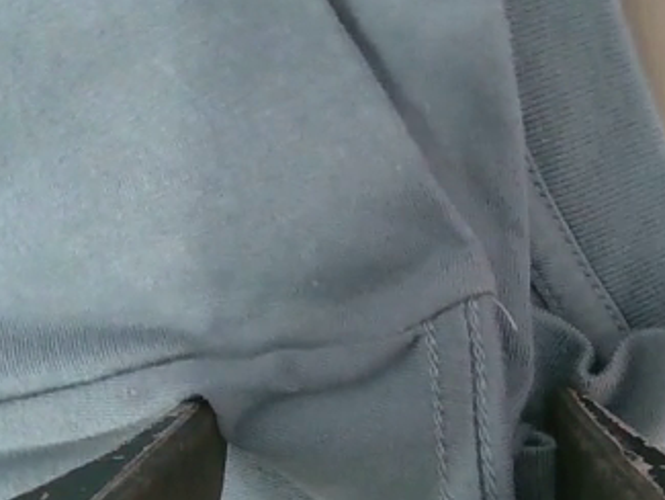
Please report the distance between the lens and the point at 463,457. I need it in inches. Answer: 5.0 inches
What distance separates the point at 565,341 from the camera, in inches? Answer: 5.1 inches
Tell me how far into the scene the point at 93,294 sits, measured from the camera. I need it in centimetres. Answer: 13.9 centimetres
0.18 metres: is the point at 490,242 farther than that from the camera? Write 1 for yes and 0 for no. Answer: 0
